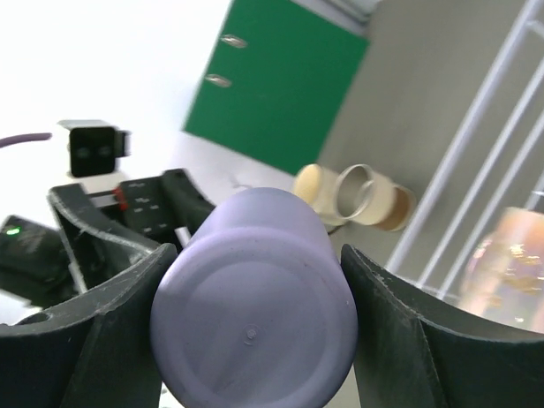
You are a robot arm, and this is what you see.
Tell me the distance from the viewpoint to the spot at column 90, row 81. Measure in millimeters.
About 673 millimeters
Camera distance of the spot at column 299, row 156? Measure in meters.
About 0.736 meters
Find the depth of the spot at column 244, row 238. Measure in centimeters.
About 9.5 centimeters
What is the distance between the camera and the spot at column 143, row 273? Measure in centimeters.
About 10.7 centimeters
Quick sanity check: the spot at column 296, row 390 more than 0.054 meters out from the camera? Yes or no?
Yes
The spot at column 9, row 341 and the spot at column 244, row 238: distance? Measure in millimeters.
About 56 millimeters
